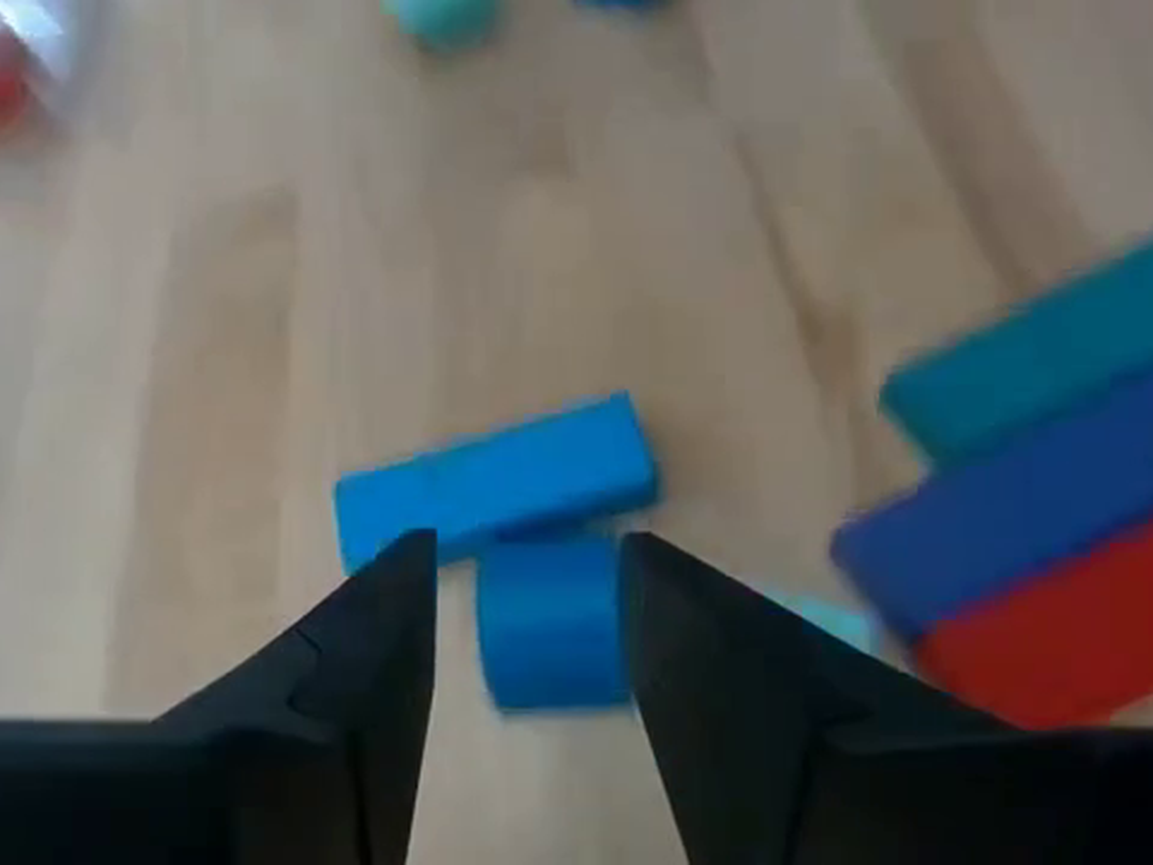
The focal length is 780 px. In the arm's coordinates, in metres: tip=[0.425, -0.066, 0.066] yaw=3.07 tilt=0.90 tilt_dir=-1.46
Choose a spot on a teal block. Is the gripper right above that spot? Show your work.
Teal block: at (1132, 313)
Going straight down, the gripper lands at: (574, 669)
Error right in the image ~ 0.120 m
Error up in the image ~ 0.064 m
Image right, in the arm's axes = (cos(yaw), sin(yaw)) = (cos(3.07), sin(3.07)) = (-0.997, 0.072)
Image up, in the arm's axes = (-sin(yaw), cos(yaw)) = (-0.072, -0.997)
Move = error right * image right + error up * image up = 0.120 * (-0.997, 0.072) + 0.064 * (-0.072, -0.997) = (-0.124, -0.055) m
New position = tip + move = (0.425, -0.066) + (-0.124, -0.055) = (0.301, -0.121) m
Length of the move = sqrt((-0.124)**2 + (-0.055)**2) = 0.136 m
Lined up (within 0.02 m)? 0.136 >= 0.02, so no
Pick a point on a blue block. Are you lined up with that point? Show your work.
Blue block: at (560, 469)
Going straight down, the gripper lands at: (574, 669)
Error right in the image ~ 0.000 m
Error up in the image ~ 0.044 m
Image right, in the arm's axes = (cos(yaw), sin(yaw)) = (cos(3.07), sin(3.07)) = (-0.997, 0.072)
Image up, in the arm's axes = (-sin(yaw), cos(yaw)) = (-0.072, -0.997)
Move = error right * image right + error up * image up = 0.000 * (-0.997, 0.072) + 0.044 * (-0.072, -0.997) = (-0.003, -0.044) m
New position = tip + move = (0.425, -0.066) + (-0.003, -0.044) = (0.422, -0.110) m
Length of the move = sqrt((-0.003)**2 + (-0.044)**2) = 0.044 m
Lined up (within 0.02 m)? 0.044 >= 0.02, so no
